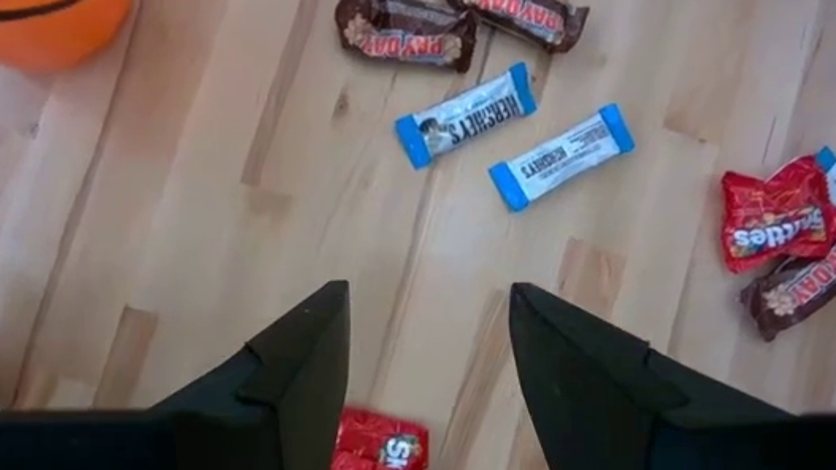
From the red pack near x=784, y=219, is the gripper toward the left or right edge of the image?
Left
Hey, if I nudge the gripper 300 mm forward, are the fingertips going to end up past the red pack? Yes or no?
Yes
